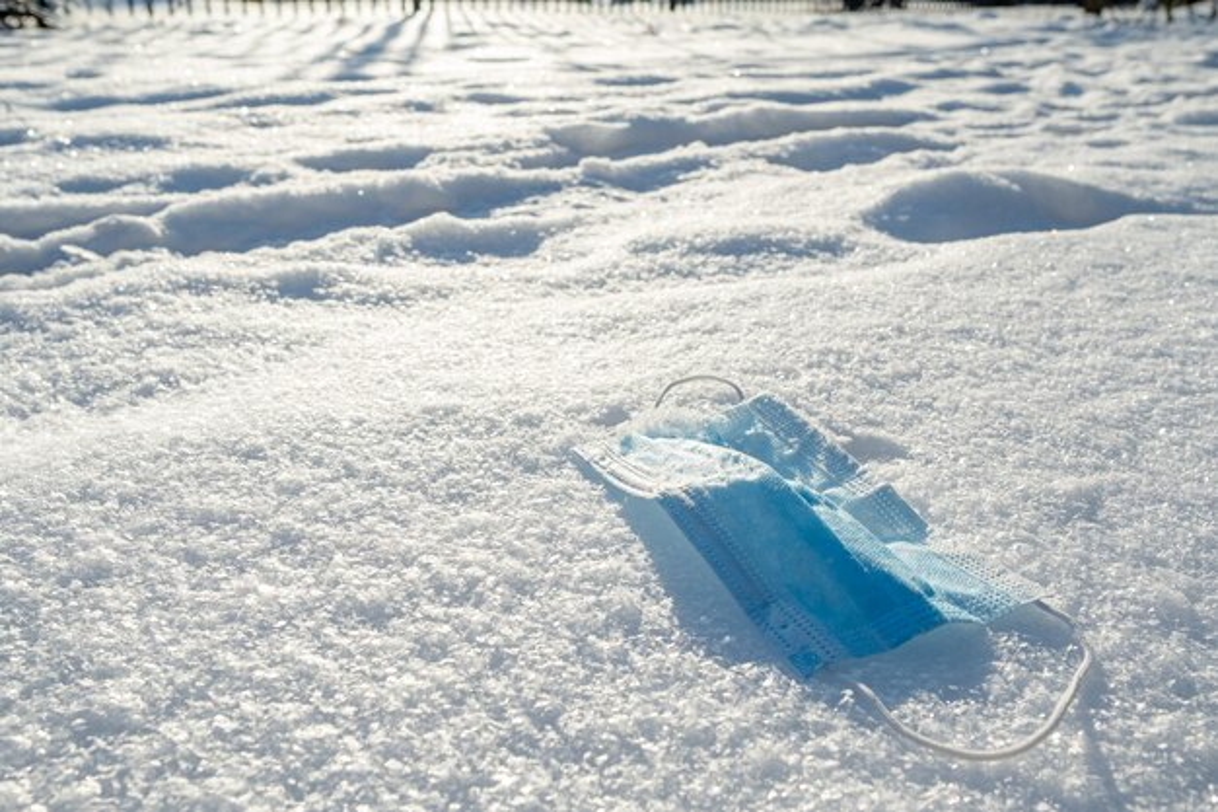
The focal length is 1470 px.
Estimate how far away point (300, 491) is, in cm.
63.8
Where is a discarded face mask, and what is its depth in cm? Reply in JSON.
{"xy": [814, 544], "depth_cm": 58.1}
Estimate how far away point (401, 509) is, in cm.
62.6
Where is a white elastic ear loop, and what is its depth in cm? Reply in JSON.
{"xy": [1010, 746], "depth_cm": 50.9}
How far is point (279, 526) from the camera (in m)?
0.613
